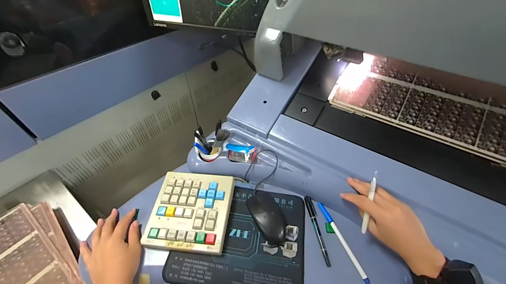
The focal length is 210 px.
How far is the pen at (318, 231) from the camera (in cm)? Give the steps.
Edges: (306, 196), (330, 266)
Real size across the line of sight ≈ 15.6 cm
Size in pixels = √((330 - 306)² + (266 - 196)²) = 74 px
Distance = focal length × real size / size in pixels = 210 × 15.6 / 74 = 44.3 cm
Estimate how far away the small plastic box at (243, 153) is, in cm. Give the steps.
Edges: (225, 147), (256, 150)
Real size across the line of sight ≈ 7.5 cm
Size in pixels = √((256 - 225)² + (150 - 147)²) = 31 px
Distance = focal length × real size / size in pixels = 210 × 7.5 / 31 = 50.8 cm
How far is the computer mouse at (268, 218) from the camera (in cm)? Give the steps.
Edges: (255, 192), (282, 243)
Real size across the line of sight ≈ 12.1 cm
Size in pixels = √((282 - 255)² + (243 - 192)²) = 58 px
Distance = focal length × real size / size in pixels = 210 × 12.1 / 58 = 43.8 cm
